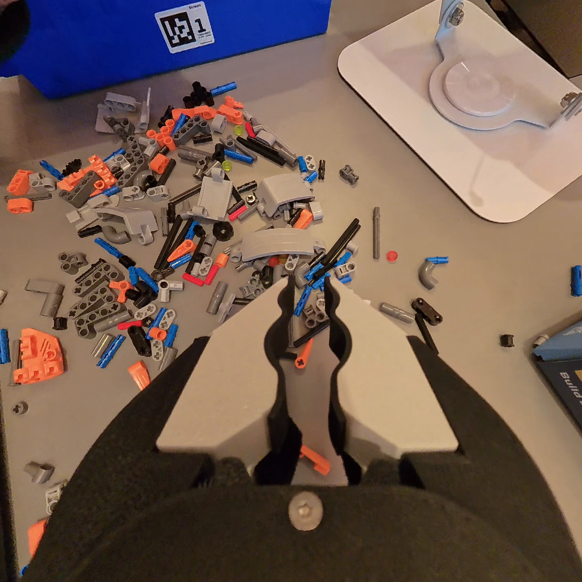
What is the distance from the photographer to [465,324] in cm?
20.4

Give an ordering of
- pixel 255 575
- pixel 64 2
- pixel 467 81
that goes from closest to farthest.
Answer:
pixel 255 575 → pixel 64 2 → pixel 467 81

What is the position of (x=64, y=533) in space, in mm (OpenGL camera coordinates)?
(-38, -41, -50)

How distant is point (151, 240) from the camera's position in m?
0.234

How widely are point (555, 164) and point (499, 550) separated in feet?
1.026

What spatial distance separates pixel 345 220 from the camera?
23.7 centimetres

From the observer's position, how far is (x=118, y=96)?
10.61 inches

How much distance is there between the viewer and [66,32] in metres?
0.244

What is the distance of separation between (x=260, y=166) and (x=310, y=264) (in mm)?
101

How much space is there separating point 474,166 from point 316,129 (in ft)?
0.454

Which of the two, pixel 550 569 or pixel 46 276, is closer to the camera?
pixel 550 569

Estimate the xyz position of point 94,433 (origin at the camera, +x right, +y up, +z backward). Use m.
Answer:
(-0.125, -0.092, -0.194)

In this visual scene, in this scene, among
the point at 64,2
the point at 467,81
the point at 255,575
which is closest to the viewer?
the point at 255,575

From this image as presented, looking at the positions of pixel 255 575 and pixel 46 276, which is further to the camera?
pixel 46 276

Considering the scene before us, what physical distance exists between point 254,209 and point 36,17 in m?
0.195

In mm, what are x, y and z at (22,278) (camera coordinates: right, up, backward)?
(-195, 9, -232)

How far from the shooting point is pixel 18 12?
0.586 ft

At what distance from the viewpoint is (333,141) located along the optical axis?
0.262 m

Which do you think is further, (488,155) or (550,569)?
(488,155)

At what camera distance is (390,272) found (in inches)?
8.68

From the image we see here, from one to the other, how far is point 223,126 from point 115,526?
28.5cm

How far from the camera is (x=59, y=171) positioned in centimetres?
26.4

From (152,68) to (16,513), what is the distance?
35.0 cm
